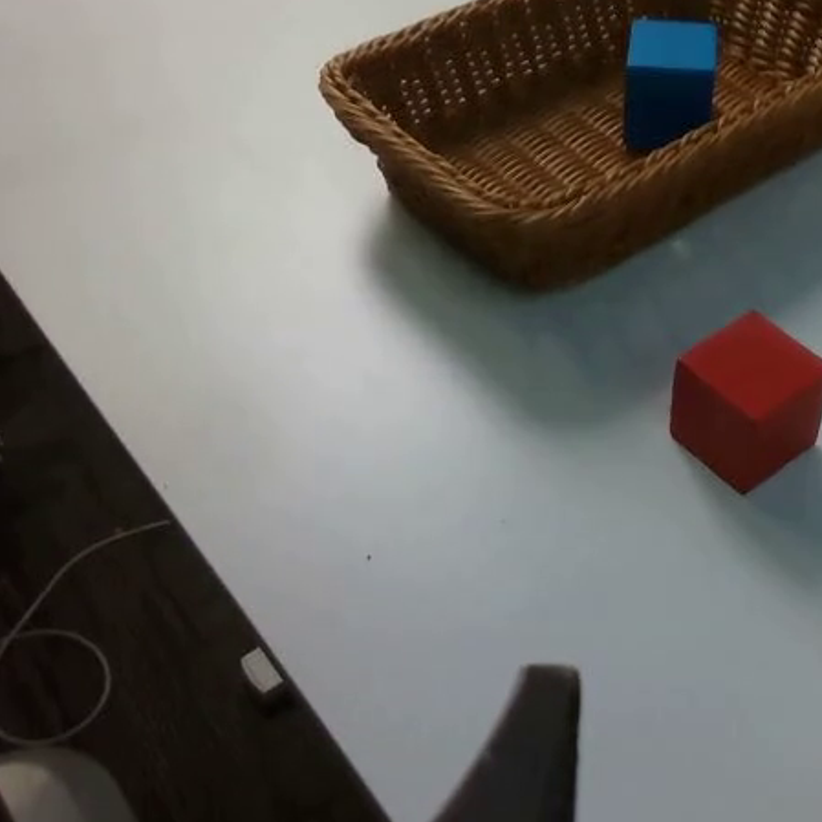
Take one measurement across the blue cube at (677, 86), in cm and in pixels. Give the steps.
Actual size ≈ 4.7 cm
Edges: (627, 84), (712, 89)
Apparent size = √((712 - 627)² + (89 - 84)²) = 85 px
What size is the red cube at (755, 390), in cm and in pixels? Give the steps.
Actual size ≈ 6.7 cm
Edges: (698, 459), (797, 340)
Apparent size = √((797 - 698)² + (459 - 340)²) = 155 px
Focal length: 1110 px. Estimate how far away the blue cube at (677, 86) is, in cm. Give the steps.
Distance from the camera = focal length × actual size / apparent size = 1110 × 4.7 / 85 = 61.4 cm
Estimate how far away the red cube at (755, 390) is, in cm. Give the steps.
Distance from the camera = focal length × actual size / apparent size = 1110 × 6.7 / 155 = 48.0 cm
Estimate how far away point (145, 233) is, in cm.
62.0
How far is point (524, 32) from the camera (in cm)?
67.4
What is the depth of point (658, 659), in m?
0.439
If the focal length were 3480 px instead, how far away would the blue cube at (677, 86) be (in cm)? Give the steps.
Distance from the camera = focal length × actual size / apparent size = 3480 × 4.7 / 85 = 192.4 cm
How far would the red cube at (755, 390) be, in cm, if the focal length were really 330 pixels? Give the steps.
Distance from the camera = focal length × actual size / apparent size = 330 × 6.7 / 155 = 14.3 cm
